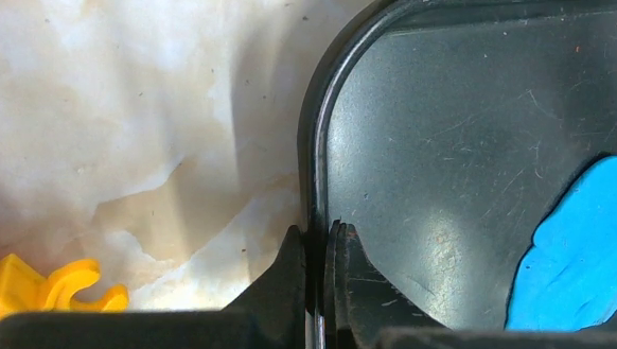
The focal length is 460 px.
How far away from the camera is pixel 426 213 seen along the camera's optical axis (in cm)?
16.9

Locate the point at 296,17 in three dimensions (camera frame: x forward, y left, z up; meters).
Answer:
(0.123, 0.003, 0.042)

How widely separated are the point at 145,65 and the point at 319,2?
4.8 centimetres

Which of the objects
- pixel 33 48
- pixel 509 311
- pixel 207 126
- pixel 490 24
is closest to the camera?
pixel 33 48

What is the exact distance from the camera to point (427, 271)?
0.18m

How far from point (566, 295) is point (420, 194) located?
5.17 inches

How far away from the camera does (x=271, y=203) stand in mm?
143

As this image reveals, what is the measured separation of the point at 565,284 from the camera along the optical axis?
0.23 m

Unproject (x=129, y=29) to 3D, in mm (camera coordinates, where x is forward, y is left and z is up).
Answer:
(108, 42, 34)

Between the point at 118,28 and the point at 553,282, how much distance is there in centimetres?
22.3

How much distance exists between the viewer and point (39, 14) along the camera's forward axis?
0.329ft

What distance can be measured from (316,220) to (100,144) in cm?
6.0

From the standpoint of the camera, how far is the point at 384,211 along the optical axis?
160 millimetres

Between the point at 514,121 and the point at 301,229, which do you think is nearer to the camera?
the point at 301,229

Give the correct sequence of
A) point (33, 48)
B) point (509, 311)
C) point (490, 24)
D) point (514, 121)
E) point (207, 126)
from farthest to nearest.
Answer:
point (509, 311), point (514, 121), point (490, 24), point (207, 126), point (33, 48)

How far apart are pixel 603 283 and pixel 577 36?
153 mm

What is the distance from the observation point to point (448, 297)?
195mm

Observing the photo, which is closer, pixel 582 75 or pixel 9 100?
pixel 9 100

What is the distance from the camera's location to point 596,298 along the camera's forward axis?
0.819 ft

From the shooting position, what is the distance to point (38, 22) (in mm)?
101

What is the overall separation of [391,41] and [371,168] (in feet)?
0.13

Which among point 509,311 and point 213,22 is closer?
point 213,22

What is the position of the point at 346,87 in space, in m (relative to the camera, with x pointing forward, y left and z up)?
(0.135, -0.011, 0.026)
